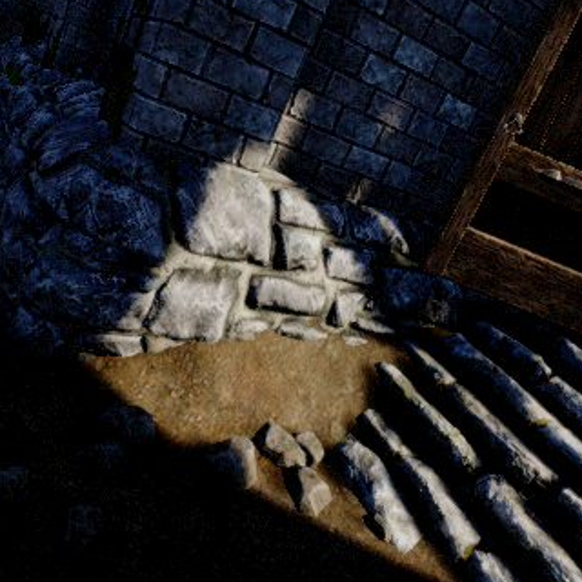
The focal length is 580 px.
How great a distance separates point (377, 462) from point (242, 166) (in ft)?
5.97

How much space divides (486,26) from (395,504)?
317 cm

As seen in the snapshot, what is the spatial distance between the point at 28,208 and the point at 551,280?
10.7ft

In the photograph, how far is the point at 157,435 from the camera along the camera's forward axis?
2.75 m

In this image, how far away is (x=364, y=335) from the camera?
4097 millimetres

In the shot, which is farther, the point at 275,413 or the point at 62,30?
the point at 62,30

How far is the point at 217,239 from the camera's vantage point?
3.14 meters

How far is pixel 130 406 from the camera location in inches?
105

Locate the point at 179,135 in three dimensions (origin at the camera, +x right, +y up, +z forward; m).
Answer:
(-0.61, 0.84, 3.07)

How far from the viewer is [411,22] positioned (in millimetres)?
3792

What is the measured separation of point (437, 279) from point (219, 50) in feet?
7.47

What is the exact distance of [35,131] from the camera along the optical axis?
3.70m

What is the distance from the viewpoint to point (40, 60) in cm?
573

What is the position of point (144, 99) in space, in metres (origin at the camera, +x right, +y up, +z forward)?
(-0.76, 0.99, 2.90)

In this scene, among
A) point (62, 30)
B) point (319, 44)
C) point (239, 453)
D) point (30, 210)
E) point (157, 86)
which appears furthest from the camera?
point (62, 30)

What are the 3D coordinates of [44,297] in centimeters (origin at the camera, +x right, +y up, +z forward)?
(-122, -3, 274)

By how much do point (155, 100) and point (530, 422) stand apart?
2.90m

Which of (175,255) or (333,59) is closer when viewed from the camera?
(175,255)

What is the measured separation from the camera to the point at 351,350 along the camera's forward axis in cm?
397

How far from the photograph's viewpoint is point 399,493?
3177mm

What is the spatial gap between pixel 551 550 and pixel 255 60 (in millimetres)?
2858

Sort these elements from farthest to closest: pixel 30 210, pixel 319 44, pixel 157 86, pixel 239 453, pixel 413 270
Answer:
pixel 413 270, pixel 319 44, pixel 30 210, pixel 157 86, pixel 239 453
